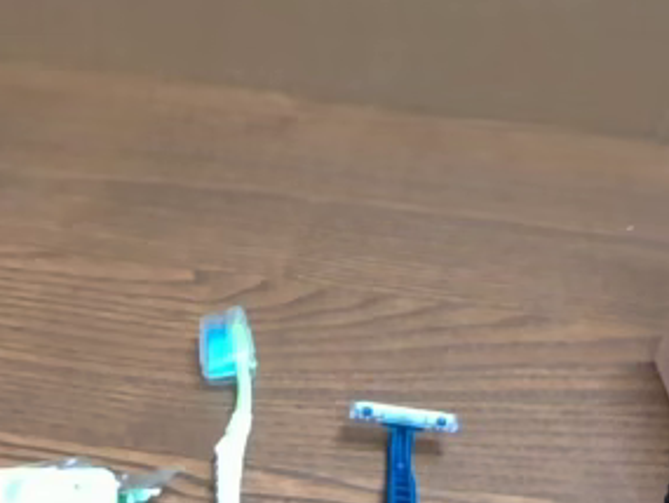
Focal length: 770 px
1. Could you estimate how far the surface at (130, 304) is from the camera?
Around 378 millimeters
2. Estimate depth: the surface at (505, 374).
Around 368 millimeters
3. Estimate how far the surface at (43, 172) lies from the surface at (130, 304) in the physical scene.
Around 146 millimeters
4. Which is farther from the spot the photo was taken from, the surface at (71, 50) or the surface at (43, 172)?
The surface at (71, 50)
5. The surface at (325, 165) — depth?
Around 520 millimeters
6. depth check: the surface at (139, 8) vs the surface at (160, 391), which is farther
The surface at (139, 8)
